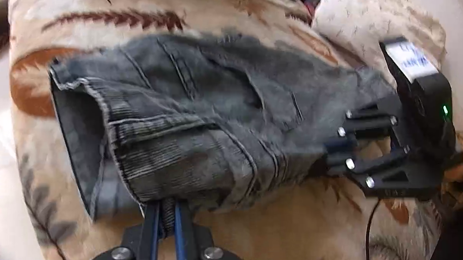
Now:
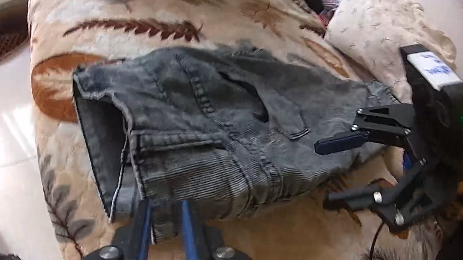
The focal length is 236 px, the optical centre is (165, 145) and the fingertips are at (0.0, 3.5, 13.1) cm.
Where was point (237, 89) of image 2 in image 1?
[226, 74]
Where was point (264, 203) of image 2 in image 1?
[267, 189]
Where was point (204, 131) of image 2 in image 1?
[194, 112]
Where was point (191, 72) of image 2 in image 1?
[176, 58]
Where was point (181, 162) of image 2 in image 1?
[169, 152]
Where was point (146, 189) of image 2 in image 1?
[132, 184]
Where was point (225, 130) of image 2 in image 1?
[217, 113]
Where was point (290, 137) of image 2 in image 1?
[282, 128]
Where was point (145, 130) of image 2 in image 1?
[124, 119]
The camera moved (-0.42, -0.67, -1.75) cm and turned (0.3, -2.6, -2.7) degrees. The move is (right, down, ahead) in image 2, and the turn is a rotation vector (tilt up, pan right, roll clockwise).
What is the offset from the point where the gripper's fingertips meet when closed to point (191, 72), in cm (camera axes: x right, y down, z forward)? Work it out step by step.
Match in image 1: (176, 58)
Lens distortion: too large to triangulate
Depth by eye: about 21.7 cm
Right of the camera: about 2.5 cm
Down from the camera: about -7.0 cm
From the fingertips = (right, down, depth) - fingertips = (2.5, -7.0, 21.7) - (0.0, 3.5, 13.1) = (2.5, -10.5, 8.6) cm
Between the fingers? no
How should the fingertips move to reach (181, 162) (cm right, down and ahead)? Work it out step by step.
Match in image 1: (169, 152)
Lens distortion: small
Corrected for the turn = (169, 152) rotated by (-0.3, 2.6, 2.7) degrees = (179, 154)
Disparity in y = 154 - 162 = -8 px, too small to triangulate
Depth by eye: about 13.6 cm
Right of the camera = (x - centre x) * depth / focal length = (181 - 165) * 13.6 / 236 = 0.9 cm
Down from the camera = (y - centre y) * depth / focal length = (162 - 145) * 13.6 / 236 = 1.0 cm
From the fingertips = (right, down, depth) - fingertips = (0.9, 1.0, 13.6) - (0.0, 3.5, 13.1) = (0.9, -2.5, 0.5) cm
Between the fingers? no
